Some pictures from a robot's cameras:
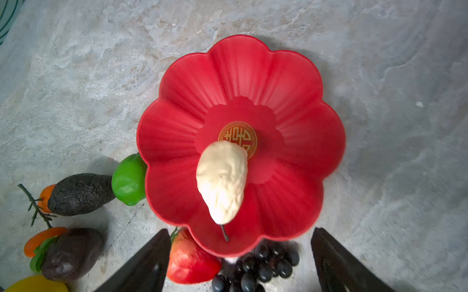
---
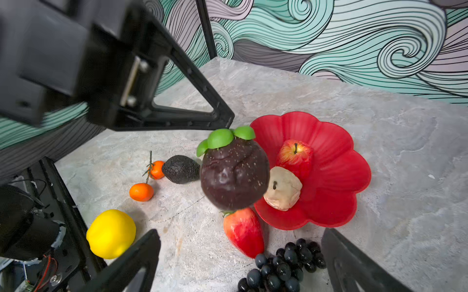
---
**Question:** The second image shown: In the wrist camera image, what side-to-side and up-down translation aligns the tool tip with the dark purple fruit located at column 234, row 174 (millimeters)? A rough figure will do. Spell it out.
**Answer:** Left by three millimetres and up by nineteen millimetres.

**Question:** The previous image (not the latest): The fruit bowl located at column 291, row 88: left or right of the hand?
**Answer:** Right.

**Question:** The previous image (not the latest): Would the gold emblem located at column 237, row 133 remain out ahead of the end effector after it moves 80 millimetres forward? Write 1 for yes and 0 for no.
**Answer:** 1

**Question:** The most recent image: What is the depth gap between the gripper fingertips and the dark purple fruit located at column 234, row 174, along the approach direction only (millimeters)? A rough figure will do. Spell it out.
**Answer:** Thirty millimetres.

